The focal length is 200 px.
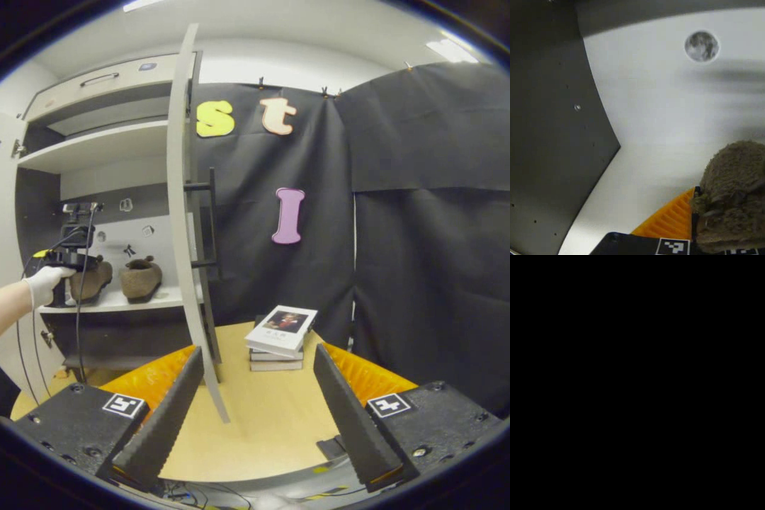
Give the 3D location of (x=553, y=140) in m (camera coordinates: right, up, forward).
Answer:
(-0.095, -0.018, 0.198)

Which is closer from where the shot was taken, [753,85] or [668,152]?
[753,85]

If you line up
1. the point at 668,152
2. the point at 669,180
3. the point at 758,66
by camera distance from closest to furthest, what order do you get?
the point at 758,66 → the point at 669,180 → the point at 668,152

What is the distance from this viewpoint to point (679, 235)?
98 millimetres

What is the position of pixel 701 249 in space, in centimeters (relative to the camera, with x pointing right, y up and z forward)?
(2.3, -7.1, 7.5)

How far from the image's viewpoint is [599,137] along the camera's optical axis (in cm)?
27.8

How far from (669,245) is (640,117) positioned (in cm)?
21.0

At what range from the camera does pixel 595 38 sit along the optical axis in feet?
0.72

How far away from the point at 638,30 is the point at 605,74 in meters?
0.08

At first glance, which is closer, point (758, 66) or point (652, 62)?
point (758, 66)

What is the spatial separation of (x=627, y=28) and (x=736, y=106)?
16.9cm

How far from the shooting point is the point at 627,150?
30.9cm

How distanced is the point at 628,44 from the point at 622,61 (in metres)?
0.03

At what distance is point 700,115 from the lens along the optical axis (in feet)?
0.77

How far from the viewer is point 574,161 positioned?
22.3 cm

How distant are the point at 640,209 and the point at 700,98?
0.548 feet

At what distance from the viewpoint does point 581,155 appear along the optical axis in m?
0.24

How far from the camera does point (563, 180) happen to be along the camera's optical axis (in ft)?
0.66

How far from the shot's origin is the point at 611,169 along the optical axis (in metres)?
0.28

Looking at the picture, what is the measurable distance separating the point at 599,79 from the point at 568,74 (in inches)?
2.01

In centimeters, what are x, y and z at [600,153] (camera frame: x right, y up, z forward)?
(-5.6, -4.3, 27.8)

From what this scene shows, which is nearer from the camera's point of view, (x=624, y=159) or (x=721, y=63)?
(x=721, y=63)

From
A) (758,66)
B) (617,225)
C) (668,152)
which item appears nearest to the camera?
(758,66)
